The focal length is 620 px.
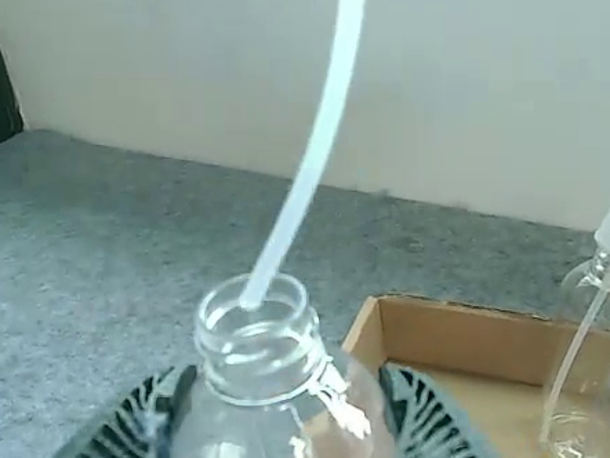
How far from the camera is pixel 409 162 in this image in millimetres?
489

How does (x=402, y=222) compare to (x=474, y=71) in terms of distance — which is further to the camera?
(x=402, y=222)

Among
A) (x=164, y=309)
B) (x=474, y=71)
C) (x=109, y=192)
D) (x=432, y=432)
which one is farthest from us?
(x=109, y=192)

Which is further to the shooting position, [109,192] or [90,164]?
[90,164]

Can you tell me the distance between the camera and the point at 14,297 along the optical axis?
42.3 cm

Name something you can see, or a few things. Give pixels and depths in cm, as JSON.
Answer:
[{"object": "cardboard box", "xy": [457, 341], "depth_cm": 31.3}]

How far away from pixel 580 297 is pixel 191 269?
0.887ft

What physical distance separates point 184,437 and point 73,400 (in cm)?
24.7

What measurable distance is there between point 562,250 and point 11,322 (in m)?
0.362

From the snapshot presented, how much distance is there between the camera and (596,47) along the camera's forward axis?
1.273 feet

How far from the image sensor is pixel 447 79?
445 millimetres

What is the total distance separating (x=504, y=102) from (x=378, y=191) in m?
0.125

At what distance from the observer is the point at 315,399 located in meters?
0.107

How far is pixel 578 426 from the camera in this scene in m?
0.283

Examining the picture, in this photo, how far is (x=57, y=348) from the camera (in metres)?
0.370

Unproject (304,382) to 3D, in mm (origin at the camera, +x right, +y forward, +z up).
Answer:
(0, 107, -27)

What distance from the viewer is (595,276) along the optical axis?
229 millimetres

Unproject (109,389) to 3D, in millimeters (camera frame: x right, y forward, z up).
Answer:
(-106, 334, -87)
